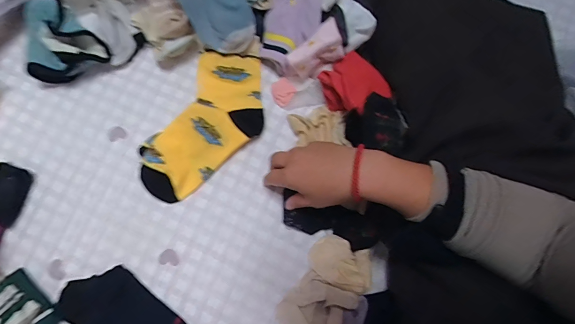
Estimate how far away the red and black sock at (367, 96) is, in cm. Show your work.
Endpoints: (338, 61), (394, 155)
Real size ~ 14.8 cm
Apparent size = sqrt((394 - 338)**2 + (155 - 61)**2) = 109 px
Focal length ~ 340 px
Depth = focal length * real size / apparent size = 340 * 14.8 / 109 = 46.2 cm
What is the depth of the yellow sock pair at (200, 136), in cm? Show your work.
Endpoints: (255, 57), (161, 200)
Real size ~ 23.1 cm
Apparent size = sqrt((255 - 161)**2 + (200 - 57)**2) = 171 px
Depth = focal length * real size / apparent size = 340 * 23.1 / 171 = 45.9 cm
